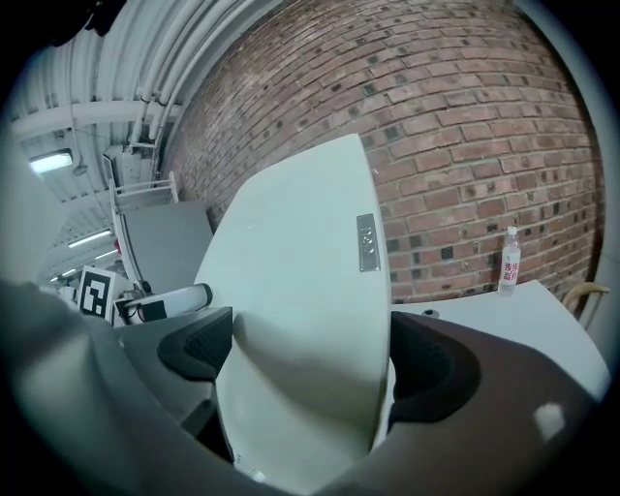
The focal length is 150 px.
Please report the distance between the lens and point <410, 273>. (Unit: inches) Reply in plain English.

Seen from the camera, point <410, 273> lies at a depth of 17.8 inches.

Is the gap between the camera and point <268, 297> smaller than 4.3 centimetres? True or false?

False

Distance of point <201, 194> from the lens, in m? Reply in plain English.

Relative to the camera, point <201, 194> sits at a depth of 0.943 metres.

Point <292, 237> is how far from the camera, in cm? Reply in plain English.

Looking through the camera, point <292, 237> is about 10.2 centimetres away.

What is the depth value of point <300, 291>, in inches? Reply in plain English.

The estimated depth of point <300, 291> from the camera is 3.3 inches.

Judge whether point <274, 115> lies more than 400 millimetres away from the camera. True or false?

True

